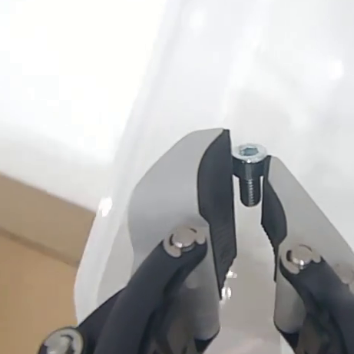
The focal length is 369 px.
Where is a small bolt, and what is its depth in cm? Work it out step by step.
Position in the image: (249, 179)
Opposite edges: (251, 144), (251, 206)
Apparent span = 206 - 144 = 62 px
Physical span ≈ 2.2 cm
Distance = focal length * physical span / apparent span = 369 * 2.2 / 62 = 13.1 cm
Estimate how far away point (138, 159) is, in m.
0.204
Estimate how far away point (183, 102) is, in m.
0.199
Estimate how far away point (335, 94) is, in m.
0.193
